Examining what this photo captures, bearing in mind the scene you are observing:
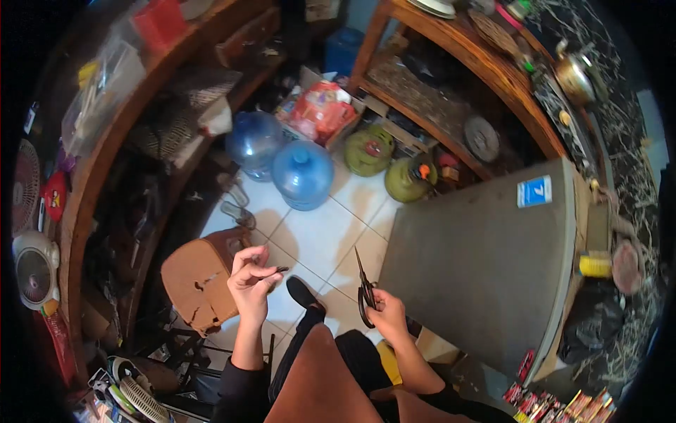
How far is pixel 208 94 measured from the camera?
654 millimetres

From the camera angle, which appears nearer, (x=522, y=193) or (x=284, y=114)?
(x=522, y=193)

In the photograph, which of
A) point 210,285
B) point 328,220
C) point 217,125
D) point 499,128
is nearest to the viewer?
point 210,285

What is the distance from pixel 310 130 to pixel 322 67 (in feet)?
2.145

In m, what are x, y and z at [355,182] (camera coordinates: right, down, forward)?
(0.074, -0.219, 1.311)

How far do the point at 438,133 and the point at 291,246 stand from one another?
3.211 feet

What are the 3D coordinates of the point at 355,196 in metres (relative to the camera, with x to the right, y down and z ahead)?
(0.071, -0.131, 1.294)

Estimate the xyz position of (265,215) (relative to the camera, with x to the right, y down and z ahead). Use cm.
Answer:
(-44.3, -1.8, 118.0)

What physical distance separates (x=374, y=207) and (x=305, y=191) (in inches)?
19.79

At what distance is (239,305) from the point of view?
275mm

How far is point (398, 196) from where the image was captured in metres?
1.182

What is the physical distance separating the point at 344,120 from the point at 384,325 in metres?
0.953

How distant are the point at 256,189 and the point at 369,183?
1.516 meters

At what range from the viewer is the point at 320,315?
42.03 inches

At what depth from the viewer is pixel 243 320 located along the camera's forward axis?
27.7 centimetres

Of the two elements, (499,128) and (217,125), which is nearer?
(217,125)

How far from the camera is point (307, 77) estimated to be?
986 millimetres

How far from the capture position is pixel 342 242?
4.194 feet

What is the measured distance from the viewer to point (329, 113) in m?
0.922

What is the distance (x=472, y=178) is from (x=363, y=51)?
1171 millimetres

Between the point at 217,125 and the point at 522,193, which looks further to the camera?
the point at 217,125

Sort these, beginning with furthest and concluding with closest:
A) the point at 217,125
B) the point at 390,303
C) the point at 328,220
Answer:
the point at 328,220 → the point at 217,125 → the point at 390,303

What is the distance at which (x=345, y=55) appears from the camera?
1.142 meters
